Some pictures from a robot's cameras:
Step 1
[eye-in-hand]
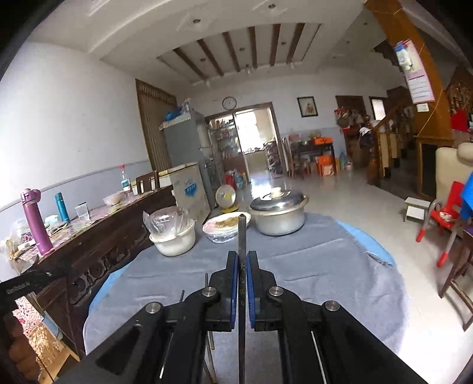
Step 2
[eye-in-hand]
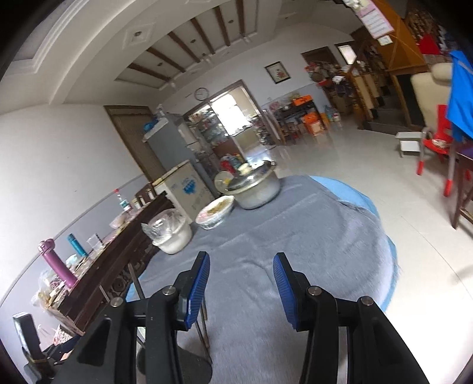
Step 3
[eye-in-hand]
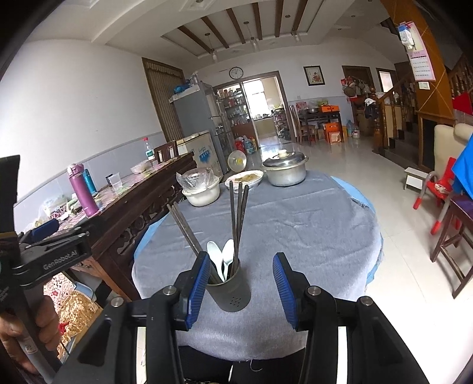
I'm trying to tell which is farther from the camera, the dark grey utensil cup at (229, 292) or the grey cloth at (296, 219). the grey cloth
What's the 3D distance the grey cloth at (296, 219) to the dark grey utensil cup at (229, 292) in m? 0.34 meters
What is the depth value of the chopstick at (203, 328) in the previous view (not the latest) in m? 0.31 meters
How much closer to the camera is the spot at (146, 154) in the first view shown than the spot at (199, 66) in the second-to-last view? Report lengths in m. 0.82 meters
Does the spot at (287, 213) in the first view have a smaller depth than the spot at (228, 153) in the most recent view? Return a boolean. true
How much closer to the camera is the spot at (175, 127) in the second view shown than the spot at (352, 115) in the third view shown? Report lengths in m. 1.03 meters
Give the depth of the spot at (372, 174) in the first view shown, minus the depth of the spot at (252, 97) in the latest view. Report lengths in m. -1.78 meters
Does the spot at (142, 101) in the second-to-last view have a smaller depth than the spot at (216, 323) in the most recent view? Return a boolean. false
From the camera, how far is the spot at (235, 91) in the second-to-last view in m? 4.11 meters
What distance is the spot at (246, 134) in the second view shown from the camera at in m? 4.82 meters
